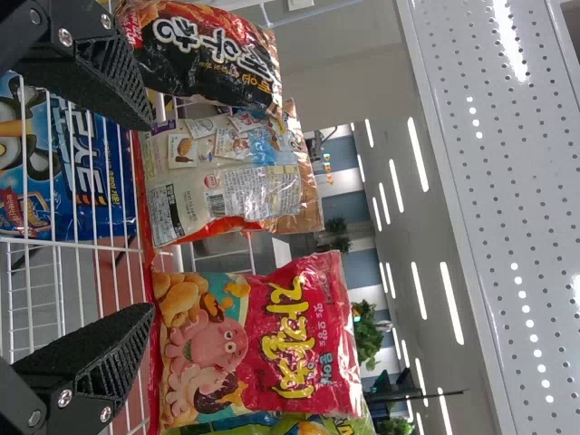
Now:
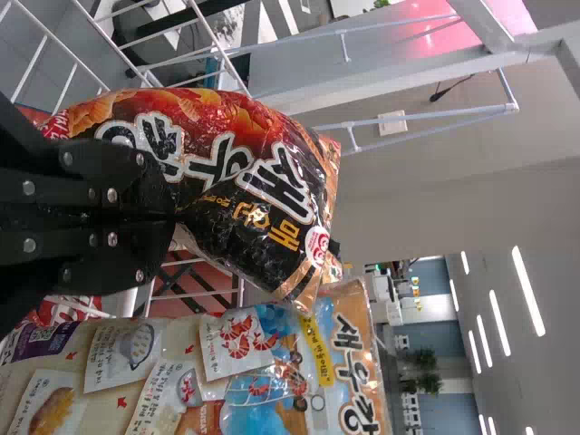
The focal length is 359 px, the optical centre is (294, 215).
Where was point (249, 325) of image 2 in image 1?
[248, 116]
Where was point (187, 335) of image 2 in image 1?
[225, 119]
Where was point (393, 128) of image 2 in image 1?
[301, 2]
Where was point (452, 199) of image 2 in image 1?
[352, 72]
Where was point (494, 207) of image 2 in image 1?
[385, 78]
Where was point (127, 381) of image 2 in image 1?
[208, 134]
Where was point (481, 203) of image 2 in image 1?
[375, 75]
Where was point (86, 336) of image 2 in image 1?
[182, 123]
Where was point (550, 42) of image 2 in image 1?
out of view
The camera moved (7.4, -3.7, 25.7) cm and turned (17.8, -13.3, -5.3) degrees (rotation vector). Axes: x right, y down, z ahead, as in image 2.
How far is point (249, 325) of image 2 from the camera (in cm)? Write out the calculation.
In image 1: (248, 116)
Lens distortion: small
Without the rotation = (248, 116) rotated by (-17.8, 13.3, 5.3) degrees = (336, 230)
Disparity in y = 230 - 325 = -95 px
Pixels from centre = 230 - 215 = 15 px
Depth = (focal length × move down - pixels from centre × move ahead) / disparity = (359 × (-3.7) - 15 × 25.7) / (-95) = (-1328.3 - 385.5) / (-95) = -1713.8 / (-95) = 18.0 cm
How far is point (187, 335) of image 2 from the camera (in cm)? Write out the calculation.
In image 1: (225, 119)
Lens distortion: small
Without the rotation = (225, 119) rotated by (-17.8, 13.3, 5.3) degrees = (314, 232)
Disparity in x = 314 - 187 = 127 px
Pixels from centre = 314 - 294 = 20 px
Depth = (focal length × move right - pixels from centre × move ahead) / disparity = (359 × 7.4 - 20 × 25.7) / 127 = (2656.6 - 514) / 127 = 2142.6 / 127 = 16.9 cm
